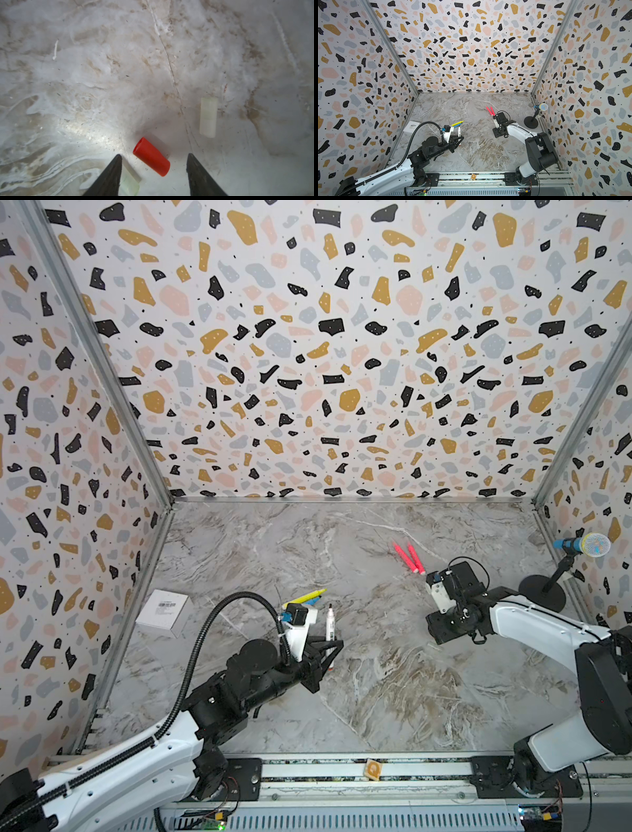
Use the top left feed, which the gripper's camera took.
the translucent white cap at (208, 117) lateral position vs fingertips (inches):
2.2 to the right
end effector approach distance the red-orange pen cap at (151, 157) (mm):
11
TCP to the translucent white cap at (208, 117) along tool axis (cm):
3.4
